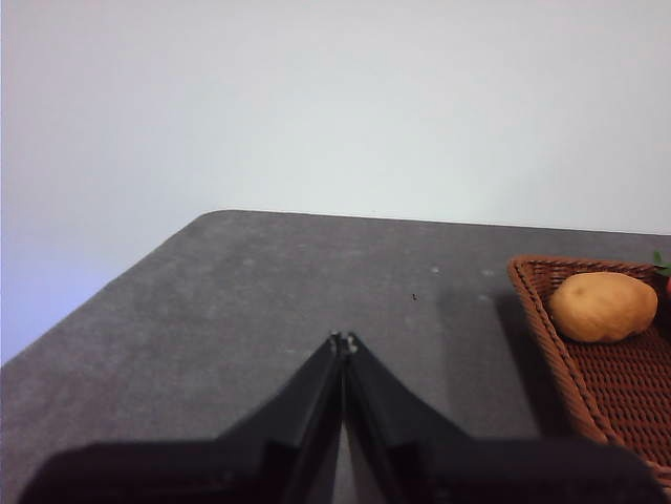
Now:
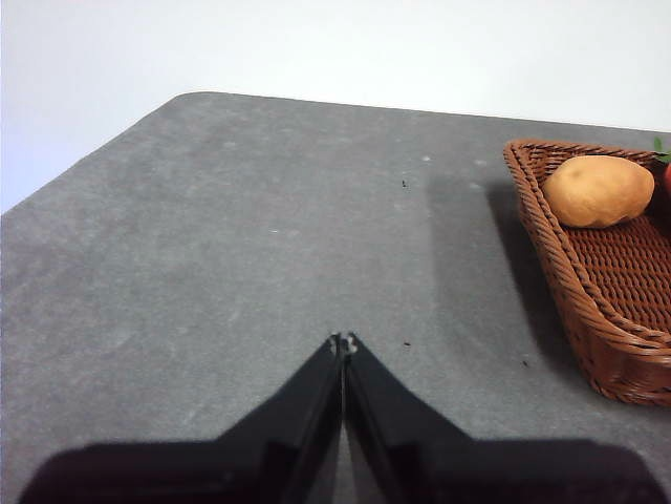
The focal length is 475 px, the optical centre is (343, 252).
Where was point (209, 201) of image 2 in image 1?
[228, 321]
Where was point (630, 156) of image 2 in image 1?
[631, 270]
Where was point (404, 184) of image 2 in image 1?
[414, 297]
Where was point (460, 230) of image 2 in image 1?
[471, 346]
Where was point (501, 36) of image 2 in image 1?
[499, 154]
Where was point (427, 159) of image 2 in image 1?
[436, 270]
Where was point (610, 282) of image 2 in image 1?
[624, 403]
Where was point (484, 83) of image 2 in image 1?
[487, 195]
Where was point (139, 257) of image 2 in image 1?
[160, 384]
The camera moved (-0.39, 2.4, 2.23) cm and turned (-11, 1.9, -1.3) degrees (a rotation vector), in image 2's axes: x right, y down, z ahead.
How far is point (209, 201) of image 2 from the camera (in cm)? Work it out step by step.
Match in image 1: (228, 321)
Lens distortion: small
With the camera's turn undone = (228, 321) rotated by (11, -1.9, 1.3) degrees = (212, 227)
Disparity in y = 227 − 201 = 26 px
Pixels from centre = 227 − 252 = -25 px
Depth = (focal length × move down − pixels from centre × move ahead) / disparity = (475 × 2.4 − (-25) × 2.23) / 26 = (1140 − (-55.75)) / 26 = 1195.75 / 26 = 46.0 cm
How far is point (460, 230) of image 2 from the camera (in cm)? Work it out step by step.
Match in image 1: (471, 346)
Lens distortion: small
With the camera's turn undone = (471, 346) rotated by (11, -1.9, 1.3) degrees = (451, 256)
Disparity in y = 256 − 230 = 26 px
Pixels from centre = 256 − 252 = 4 px
Depth = (focal length × move down − pixels from centre × move ahead) / disparity = (475 × 2.4 − 4 × 2.23) / 26 = (1140 − 8.92) / 26 = 1131.08 / 26 = 43.5 cm
